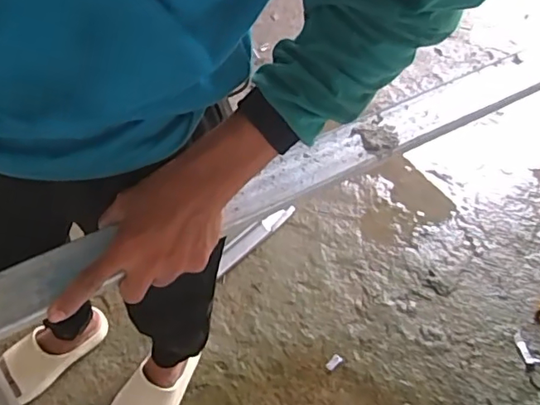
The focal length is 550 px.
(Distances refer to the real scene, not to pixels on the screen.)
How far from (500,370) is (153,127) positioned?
1087 millimetres

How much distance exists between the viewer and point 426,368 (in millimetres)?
1227

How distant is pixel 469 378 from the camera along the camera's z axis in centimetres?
122.3

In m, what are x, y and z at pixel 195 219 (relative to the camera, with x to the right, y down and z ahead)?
(-0.059, 0.014, 0.430)

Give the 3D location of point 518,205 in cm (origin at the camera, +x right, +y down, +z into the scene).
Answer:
(64.5, 0.8, 148.9)

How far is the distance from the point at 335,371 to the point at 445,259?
16.10 inches

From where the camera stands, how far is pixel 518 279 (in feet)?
4.49

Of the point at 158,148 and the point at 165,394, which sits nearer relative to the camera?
the point at 158,148

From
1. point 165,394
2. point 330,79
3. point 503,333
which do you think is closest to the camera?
point 330,79

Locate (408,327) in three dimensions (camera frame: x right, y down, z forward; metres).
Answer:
(0.313, 0.284, 1.287)

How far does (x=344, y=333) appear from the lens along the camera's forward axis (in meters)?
1.27

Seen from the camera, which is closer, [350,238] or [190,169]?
[190,169]

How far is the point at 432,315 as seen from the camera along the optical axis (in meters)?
1.31

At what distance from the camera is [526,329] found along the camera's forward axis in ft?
4.23

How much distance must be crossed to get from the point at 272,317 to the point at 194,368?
0.22 meters

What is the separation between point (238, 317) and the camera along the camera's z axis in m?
1.26

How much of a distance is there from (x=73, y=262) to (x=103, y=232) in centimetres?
3.6

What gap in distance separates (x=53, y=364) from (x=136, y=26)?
3.226 ft

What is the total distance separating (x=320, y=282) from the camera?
1335mm

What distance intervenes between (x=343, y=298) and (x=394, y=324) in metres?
0.13

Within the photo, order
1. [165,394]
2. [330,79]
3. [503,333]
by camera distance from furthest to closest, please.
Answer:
[503,333]
[165,394]
[330,79]

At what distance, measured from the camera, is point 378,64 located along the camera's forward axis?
0.40 metres

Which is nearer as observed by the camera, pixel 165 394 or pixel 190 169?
pixel 190 169
